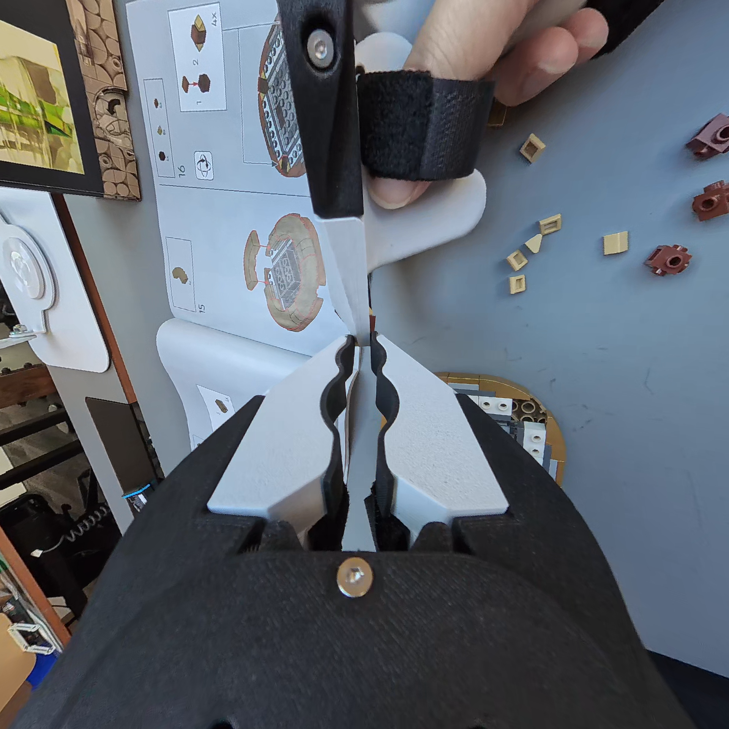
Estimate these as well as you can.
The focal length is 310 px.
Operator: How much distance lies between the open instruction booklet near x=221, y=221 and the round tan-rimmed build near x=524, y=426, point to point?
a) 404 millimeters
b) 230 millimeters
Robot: b
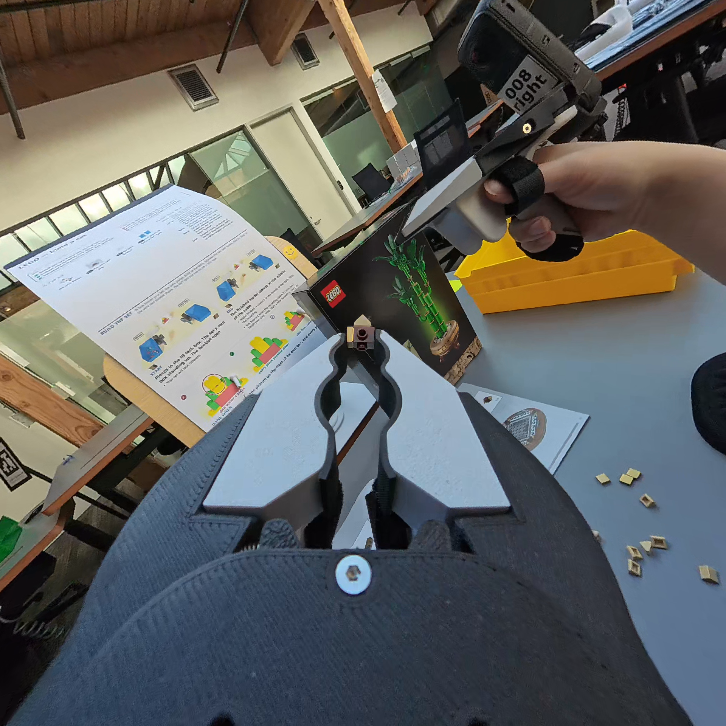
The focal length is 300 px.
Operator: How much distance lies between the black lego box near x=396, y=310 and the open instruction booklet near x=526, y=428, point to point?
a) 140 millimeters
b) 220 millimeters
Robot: b
